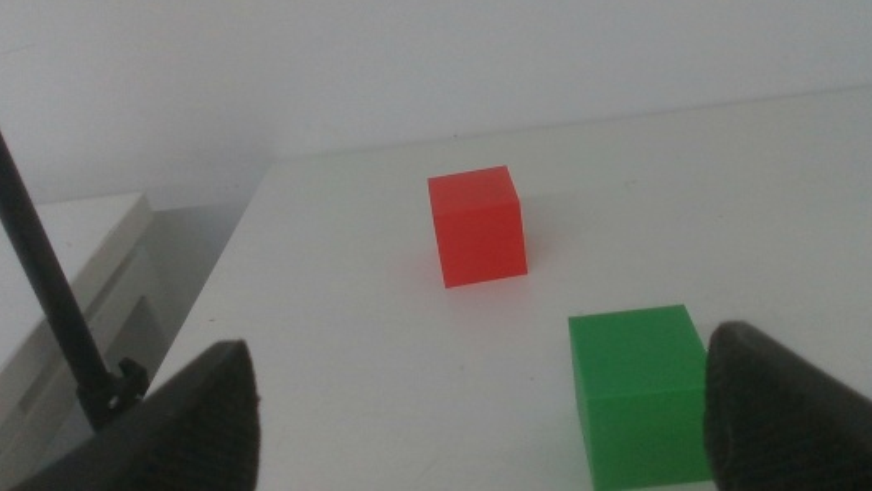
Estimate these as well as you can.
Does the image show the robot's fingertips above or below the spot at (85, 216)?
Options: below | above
below
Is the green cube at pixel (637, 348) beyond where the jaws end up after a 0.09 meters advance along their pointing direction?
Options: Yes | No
Yes
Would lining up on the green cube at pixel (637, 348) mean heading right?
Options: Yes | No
Yes
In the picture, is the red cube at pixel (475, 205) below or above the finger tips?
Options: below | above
above
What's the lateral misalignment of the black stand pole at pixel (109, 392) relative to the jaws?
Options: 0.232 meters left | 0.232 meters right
0.232 meters left
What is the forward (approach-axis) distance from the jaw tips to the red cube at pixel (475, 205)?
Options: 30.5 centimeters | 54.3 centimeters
30.5 centimeters
